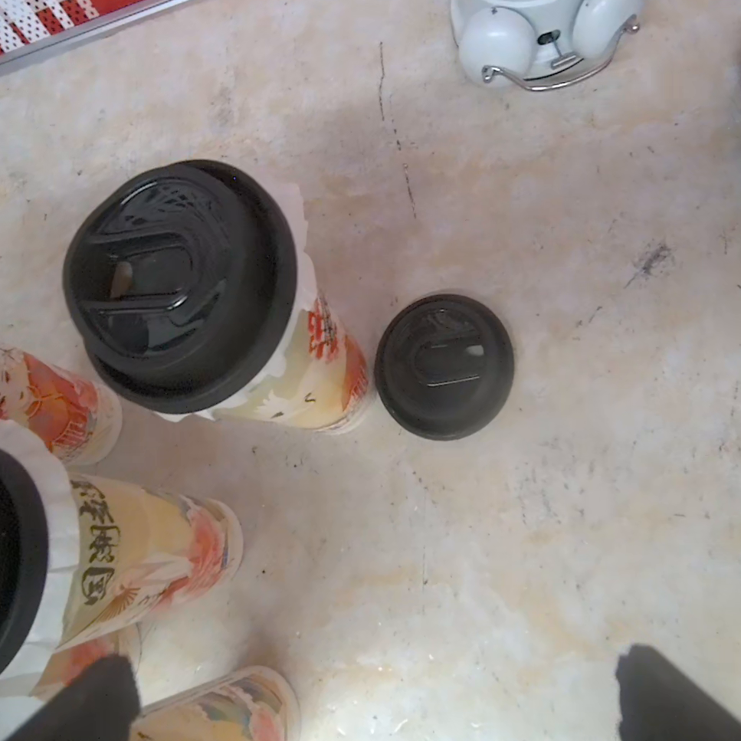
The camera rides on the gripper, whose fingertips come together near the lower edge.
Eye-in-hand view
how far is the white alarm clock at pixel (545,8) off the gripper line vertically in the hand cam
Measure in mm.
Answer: 150 millimetres up.
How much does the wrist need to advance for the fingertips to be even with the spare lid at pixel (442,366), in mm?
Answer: ~238 millimetres.
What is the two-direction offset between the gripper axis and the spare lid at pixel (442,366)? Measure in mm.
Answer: 43 millimetres right, 38 millimetres down.
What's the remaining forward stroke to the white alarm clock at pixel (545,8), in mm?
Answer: ~325 millimetres.
